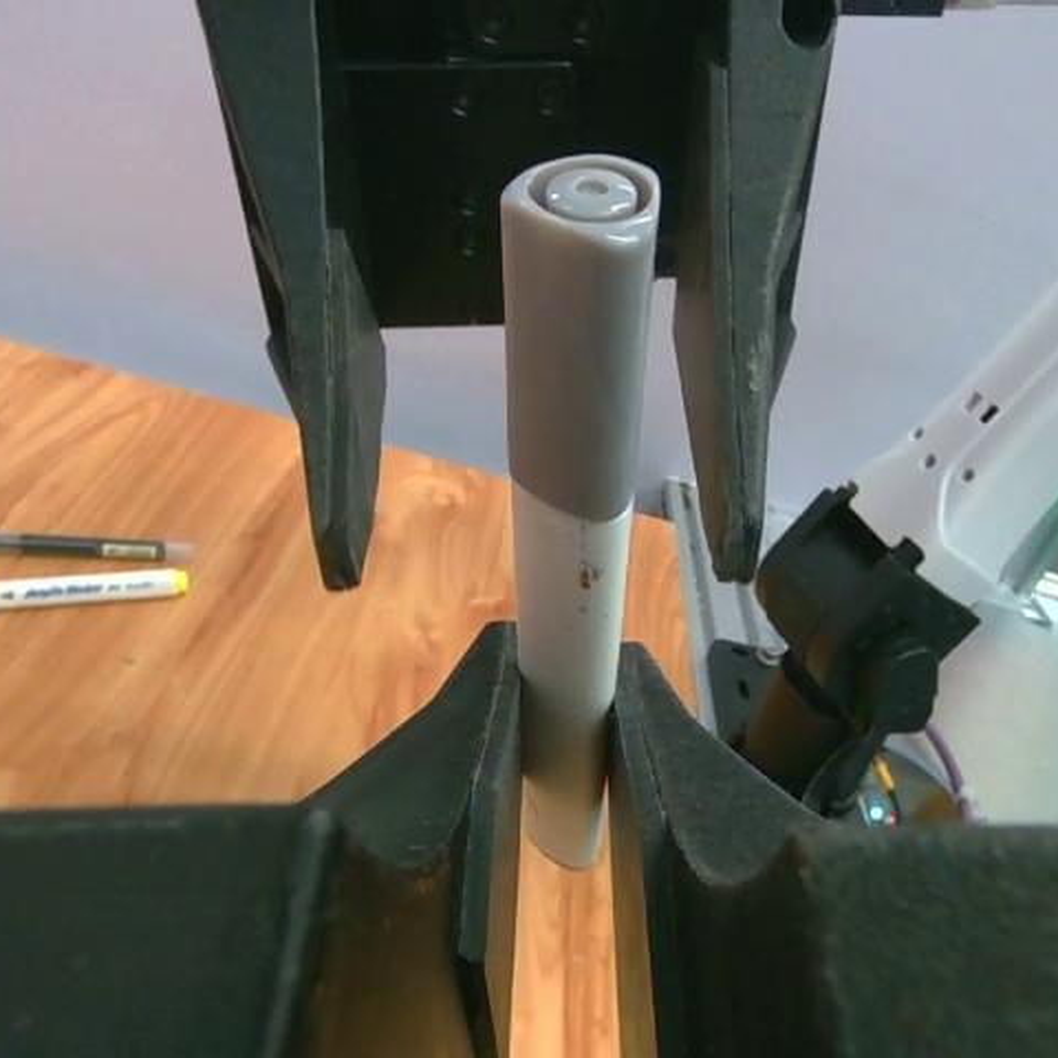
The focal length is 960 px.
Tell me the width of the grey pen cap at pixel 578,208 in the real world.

The grey pen cap at pixel 578,208 is roughly 1.2 cm across.

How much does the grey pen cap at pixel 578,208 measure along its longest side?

Taking its longest dimension, the grey pen cap at pixel 578,208 measures about 3.3 cm.

